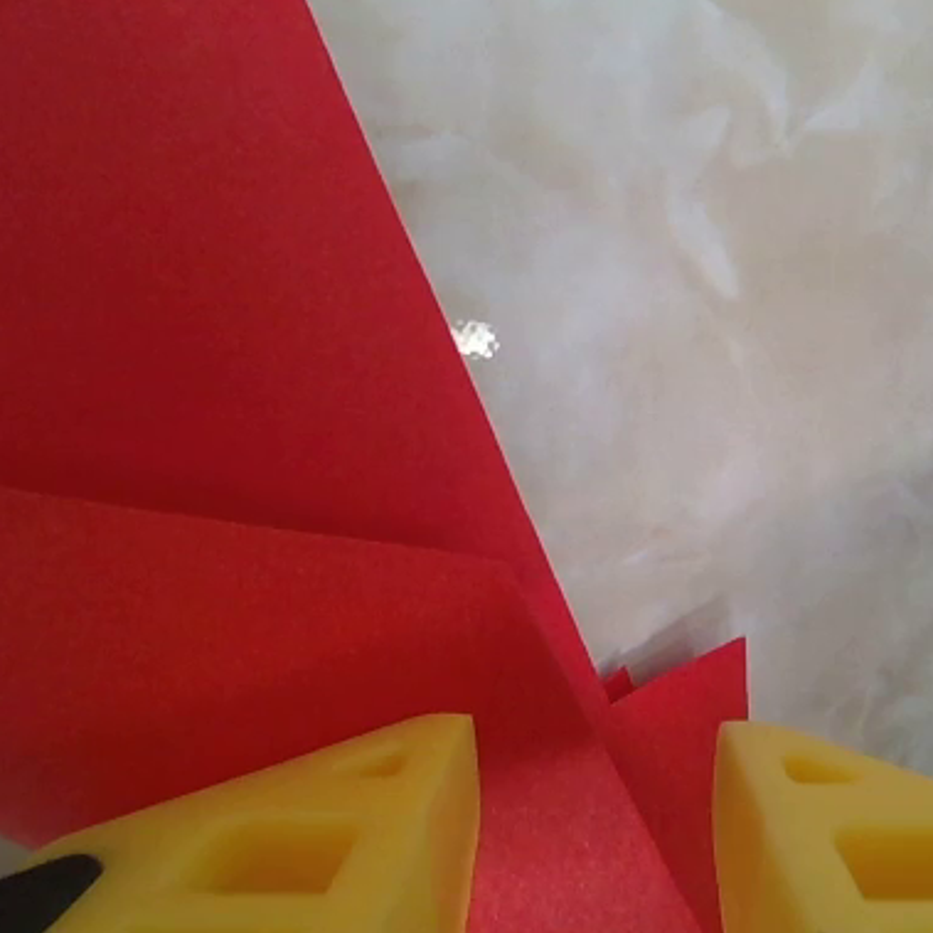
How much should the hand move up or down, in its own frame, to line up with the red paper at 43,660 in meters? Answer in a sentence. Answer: In the tool frame, the red paper at 43,660's up/down displacement from the approach line is 0.017m up.
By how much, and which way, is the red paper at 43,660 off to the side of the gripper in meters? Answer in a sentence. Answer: Laterally, the red paper at 43,660 lies away from the gripper tips by 0.047m to the left.
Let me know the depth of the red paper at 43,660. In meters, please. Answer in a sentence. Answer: The red paper at 43,660 sits 0.081m from the camera.
